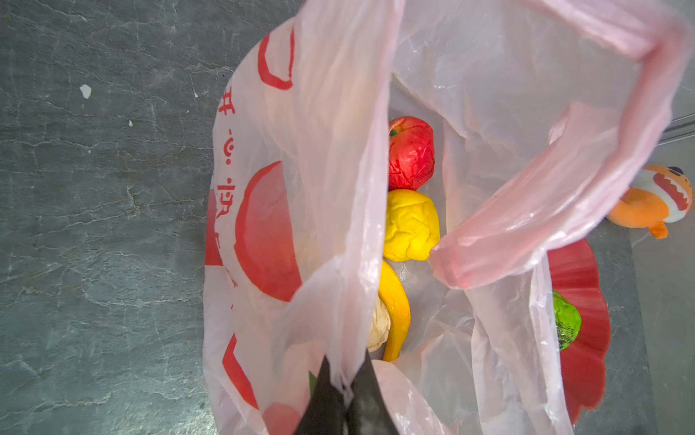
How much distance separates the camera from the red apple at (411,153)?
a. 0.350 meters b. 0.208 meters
b.
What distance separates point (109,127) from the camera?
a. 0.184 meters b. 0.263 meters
a.
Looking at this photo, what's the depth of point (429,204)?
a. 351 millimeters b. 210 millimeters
b.
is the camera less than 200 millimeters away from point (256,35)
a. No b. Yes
a.
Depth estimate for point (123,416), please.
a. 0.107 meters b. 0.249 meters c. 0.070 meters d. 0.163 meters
d.
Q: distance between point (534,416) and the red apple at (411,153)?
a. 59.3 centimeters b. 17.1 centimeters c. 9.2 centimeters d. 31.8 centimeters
b.
